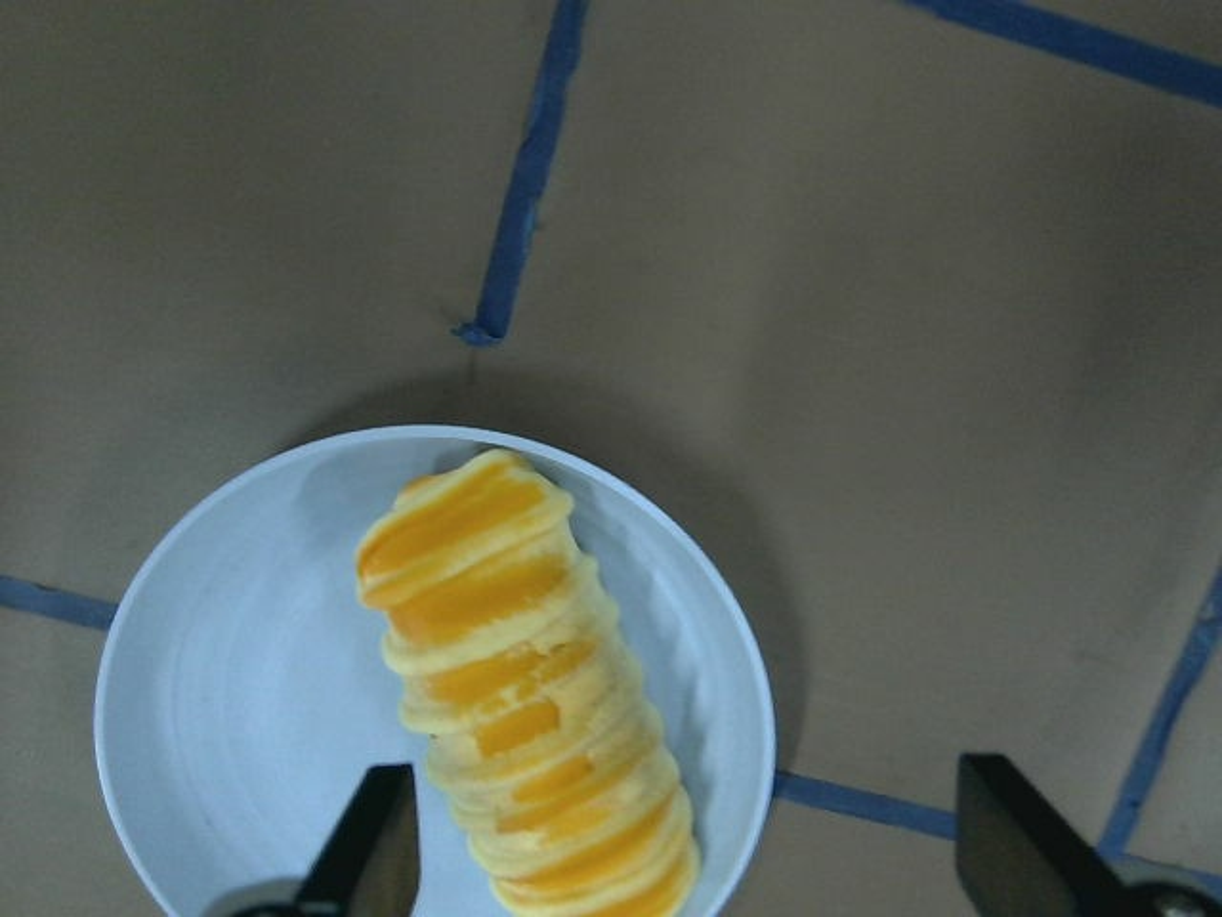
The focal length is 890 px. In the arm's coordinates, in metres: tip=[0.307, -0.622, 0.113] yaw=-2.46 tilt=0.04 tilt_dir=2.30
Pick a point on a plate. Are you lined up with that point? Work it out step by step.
Plate: pixel (249, 696)
Going straight down, the gripper lands at: (653, 591)
Error right in the image ~ -0.129 m
Error up in the image ~ -0.033 m
Image right, in the arm's axes = (cos(yaw), sin(yaw)) = (cos(-2.46), sin(-2.46)) = (-0.777, -0.630)
Image up, in the arm's axes = (-sin(yaw), cos(yaw)) = (0.630, -0.777)
Move = error right * image right + error up * image up = -0.129 * (-0.777, -0.630) + (-0.033) * (0.630, -0.777) = (0.079, 0.107) m
Goal = tip + move = (0.307, -0.622) + (0.079, 0.107) = (0.386, -0.515) m
Length of the move = sqrt(0.079**2 + 0.107**2) = 0.133 m
Lined up (within 0.02 m)? 0.133 >= 0.02, so no
